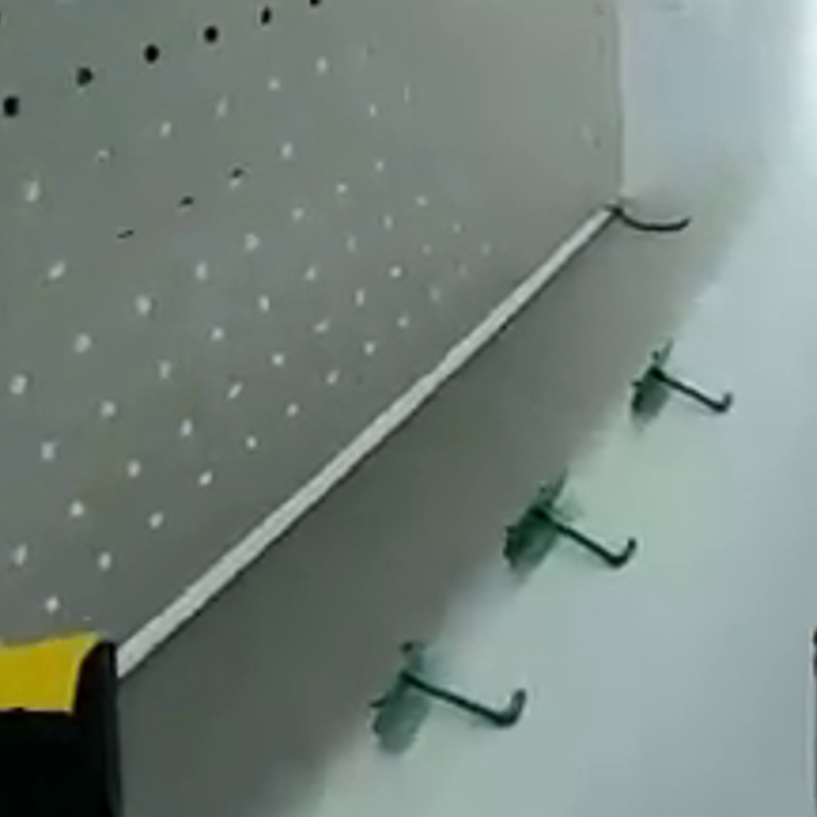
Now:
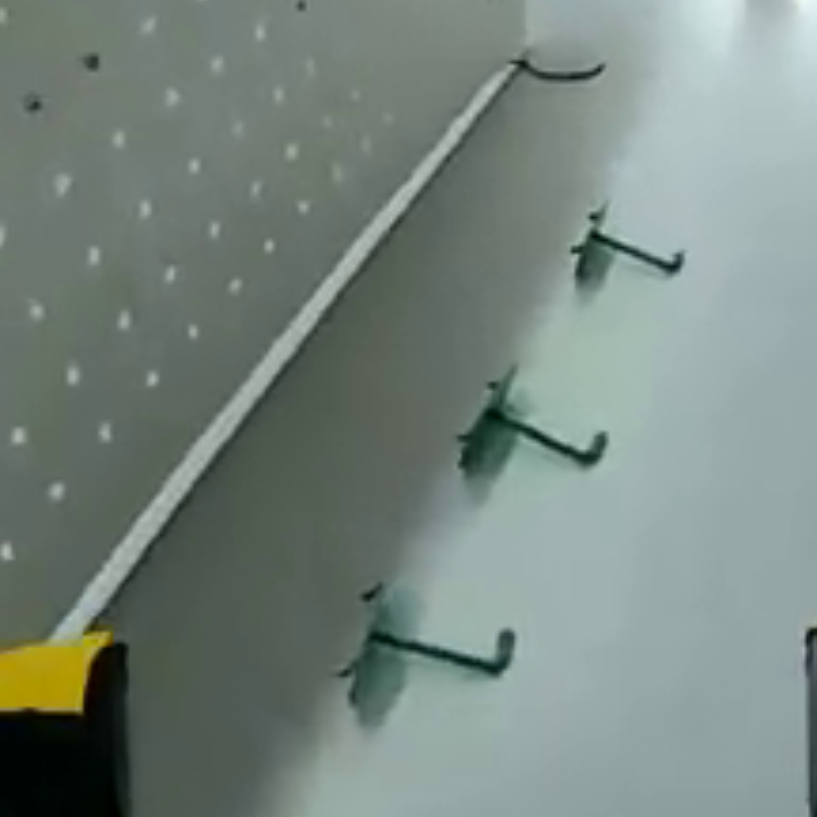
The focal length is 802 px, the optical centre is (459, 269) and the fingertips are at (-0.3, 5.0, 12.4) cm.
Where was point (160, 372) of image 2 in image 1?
[214, 474]
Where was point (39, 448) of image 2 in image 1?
[95, 522]
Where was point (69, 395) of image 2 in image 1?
[129, 483]
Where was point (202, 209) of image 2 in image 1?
[268, 341]
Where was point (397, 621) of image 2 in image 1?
[430, 670]
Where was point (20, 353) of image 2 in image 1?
[90, 442]
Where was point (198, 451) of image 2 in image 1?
[243, 547]
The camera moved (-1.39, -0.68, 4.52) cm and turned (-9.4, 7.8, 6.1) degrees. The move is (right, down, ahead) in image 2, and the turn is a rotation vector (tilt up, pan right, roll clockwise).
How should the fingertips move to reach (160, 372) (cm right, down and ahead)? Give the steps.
Match in image 1: (214, 474)
Lens distortion: too large to triangulate
Estimated depth ≈ 25.7 cm
Right of the camera ≈ -10.1 cm
Down from the camera ≈ 3.5 cm
Offset = (right, down, depth) - fingertips = (-10.1, 3.5, 25.7) - (-0.3, 5.0, 12.4) = (-9.8, -1.5, 13.3) cm
Would closing now pinch that exact spot? no
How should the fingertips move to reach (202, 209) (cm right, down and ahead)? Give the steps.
Match in image 1: (268, 341)
Lens distortion: too large to triangulate
Estimated depth ≈ 26.4 cm
Right of the camera ≈ -8.8 cm
Down from the camera ≈ -2.1 cm
Offset = (right, down, depth) - fingertips = (-8.8, -2.1, 26.4) - (-0.3, 5.0, 12.4) = (-8.5, -7.1, 14.0) cm
Would closing now pinch that exact spot? no
